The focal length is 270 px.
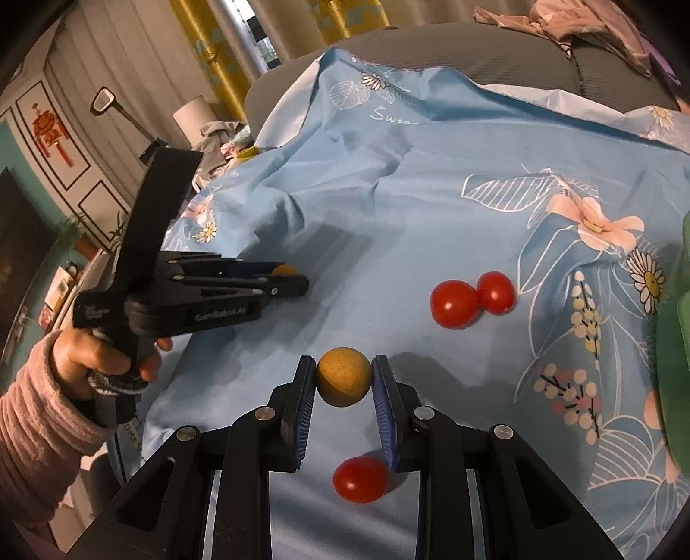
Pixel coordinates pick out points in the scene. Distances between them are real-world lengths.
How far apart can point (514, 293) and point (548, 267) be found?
0.119 ft

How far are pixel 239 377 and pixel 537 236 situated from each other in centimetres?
25.6

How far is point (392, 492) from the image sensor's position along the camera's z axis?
112mm

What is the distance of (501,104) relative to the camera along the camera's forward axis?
29.9 centimetres

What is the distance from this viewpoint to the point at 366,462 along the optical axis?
0.379 ft

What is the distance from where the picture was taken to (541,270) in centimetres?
14.7

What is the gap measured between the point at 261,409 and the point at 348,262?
169 mm

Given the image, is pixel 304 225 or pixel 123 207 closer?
pixel 304 225

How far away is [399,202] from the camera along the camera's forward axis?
0.232 metres

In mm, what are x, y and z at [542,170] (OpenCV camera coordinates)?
(223, -140, 212)

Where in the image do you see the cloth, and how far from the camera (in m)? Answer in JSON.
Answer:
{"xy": [431, 207], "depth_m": 0.218}

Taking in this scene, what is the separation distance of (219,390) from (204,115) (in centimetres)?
114.3

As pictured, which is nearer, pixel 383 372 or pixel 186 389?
pixel 383 372

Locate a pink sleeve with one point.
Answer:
[39,414]

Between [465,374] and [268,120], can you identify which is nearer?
[465,374]

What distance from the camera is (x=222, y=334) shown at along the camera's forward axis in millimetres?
222

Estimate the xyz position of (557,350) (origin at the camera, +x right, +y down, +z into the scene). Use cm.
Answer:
(11.3, 2.9, 10.5)

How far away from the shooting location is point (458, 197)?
0.205 m

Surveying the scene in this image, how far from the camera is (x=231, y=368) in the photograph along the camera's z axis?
20.4 cm
